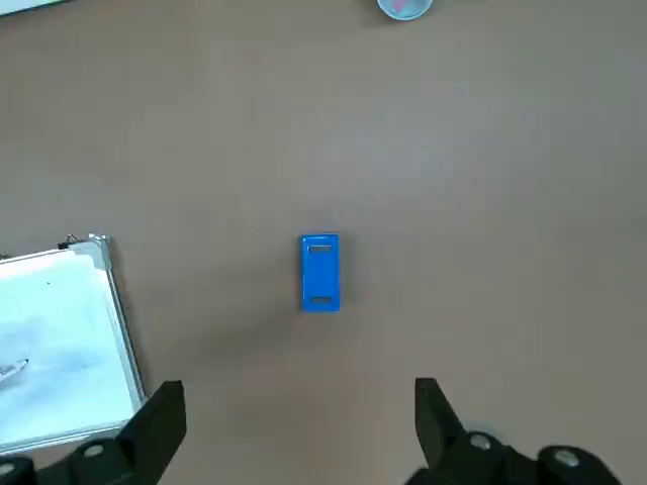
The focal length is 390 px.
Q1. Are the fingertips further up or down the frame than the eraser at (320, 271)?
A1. Down.

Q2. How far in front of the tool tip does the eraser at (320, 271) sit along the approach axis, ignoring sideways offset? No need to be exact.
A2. 38 cm.

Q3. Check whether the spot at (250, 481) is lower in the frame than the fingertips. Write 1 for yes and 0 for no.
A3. 1.

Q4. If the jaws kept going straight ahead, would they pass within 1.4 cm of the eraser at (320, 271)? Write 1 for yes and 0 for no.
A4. 0

